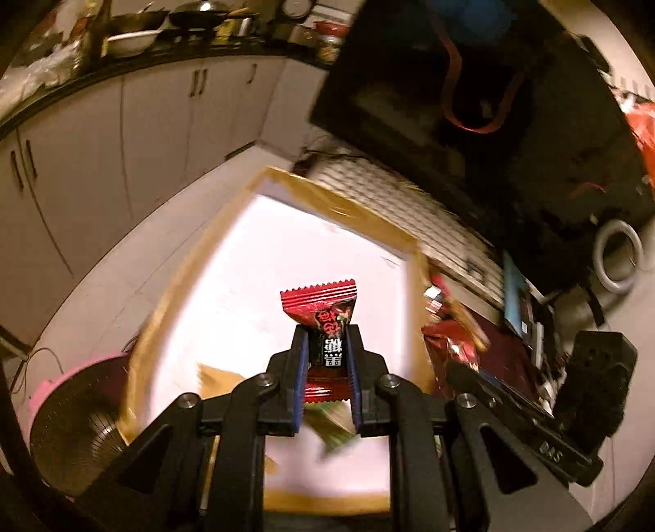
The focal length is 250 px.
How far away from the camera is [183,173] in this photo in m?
1.05

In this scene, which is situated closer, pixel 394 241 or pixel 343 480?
pixel 343 480

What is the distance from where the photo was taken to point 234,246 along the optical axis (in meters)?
0.25

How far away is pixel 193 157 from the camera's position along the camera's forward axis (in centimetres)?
104.5

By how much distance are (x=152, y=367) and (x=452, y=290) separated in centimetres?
39.7

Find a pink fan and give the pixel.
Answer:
[70,409]

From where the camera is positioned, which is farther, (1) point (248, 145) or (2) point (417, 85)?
(1) point (248, 145)

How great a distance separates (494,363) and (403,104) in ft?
1.41

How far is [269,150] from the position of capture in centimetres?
163.4

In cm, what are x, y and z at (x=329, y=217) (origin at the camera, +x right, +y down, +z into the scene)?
(0.6, -6.8, 32.2)

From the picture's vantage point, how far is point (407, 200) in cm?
38.9

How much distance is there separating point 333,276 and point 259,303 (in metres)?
0.09

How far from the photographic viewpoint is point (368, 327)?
0.852 ft

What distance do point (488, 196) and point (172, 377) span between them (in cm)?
51.5

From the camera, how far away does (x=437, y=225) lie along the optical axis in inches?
15.50

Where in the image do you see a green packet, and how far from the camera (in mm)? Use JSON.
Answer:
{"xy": [336, 430], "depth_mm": 158}

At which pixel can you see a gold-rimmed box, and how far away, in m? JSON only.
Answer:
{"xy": [287, 246], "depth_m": 0.276}

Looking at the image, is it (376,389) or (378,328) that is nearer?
(376,389)

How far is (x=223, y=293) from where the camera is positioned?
213 mm

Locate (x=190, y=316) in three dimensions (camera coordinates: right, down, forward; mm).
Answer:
(-113, 39, 187)
